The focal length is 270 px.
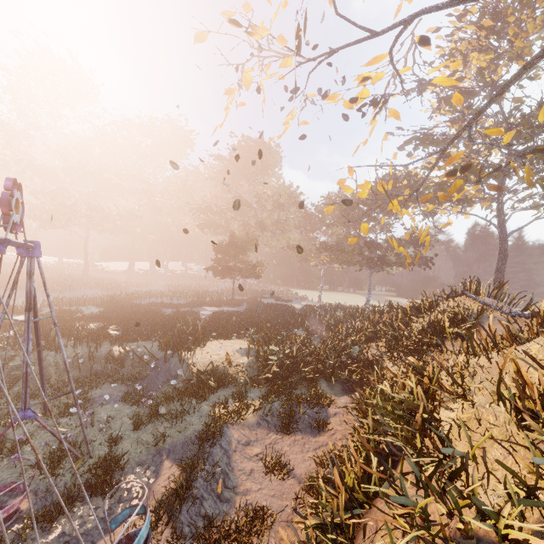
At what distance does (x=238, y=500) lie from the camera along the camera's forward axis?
7.00 metres

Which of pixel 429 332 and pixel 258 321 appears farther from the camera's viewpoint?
pixel 258 321

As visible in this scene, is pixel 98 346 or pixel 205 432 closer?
pixel 205 432

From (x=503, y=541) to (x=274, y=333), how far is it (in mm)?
13880

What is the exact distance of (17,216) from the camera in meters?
5.71

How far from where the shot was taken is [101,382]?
12734mm

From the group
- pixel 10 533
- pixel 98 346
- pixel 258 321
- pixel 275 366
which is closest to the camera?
pixel 10 533

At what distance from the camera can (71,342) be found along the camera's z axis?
15594 millimetres

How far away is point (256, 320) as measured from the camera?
2352 cm

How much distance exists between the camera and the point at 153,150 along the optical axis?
55844 mm

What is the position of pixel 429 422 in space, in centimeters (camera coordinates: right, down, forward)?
(353, 338, 610)

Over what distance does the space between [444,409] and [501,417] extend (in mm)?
1065

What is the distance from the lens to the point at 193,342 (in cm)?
1623

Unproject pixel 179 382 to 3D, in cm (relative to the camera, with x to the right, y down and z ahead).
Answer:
(-417, 501, 1229)

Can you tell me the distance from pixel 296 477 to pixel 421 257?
3553cm

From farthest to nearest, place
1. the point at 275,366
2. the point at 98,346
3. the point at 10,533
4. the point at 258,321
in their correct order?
the point at 258,321, the point at 98,346, the point at 275,366, the point at 10,533

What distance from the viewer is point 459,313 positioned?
1159cm

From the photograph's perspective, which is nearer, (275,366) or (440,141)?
(275,366)

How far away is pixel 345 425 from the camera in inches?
388

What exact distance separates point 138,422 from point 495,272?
34800 millimetres

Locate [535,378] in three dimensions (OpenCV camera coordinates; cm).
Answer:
(675, 273, 695)

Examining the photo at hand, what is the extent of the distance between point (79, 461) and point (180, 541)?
8.89 feet

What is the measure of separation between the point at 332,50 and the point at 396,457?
13.2m
